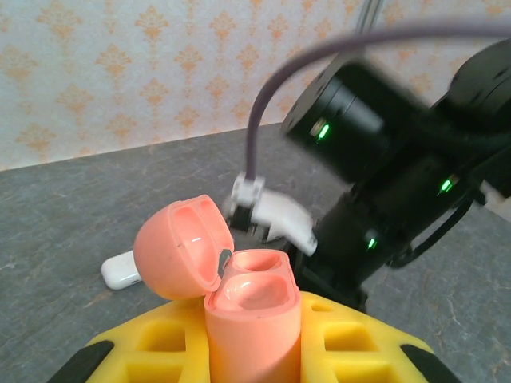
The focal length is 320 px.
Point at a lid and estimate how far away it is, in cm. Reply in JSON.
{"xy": [180, 245], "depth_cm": 6.1}
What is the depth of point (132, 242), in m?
0.442
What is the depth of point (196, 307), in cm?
7.6
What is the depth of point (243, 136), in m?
0.738
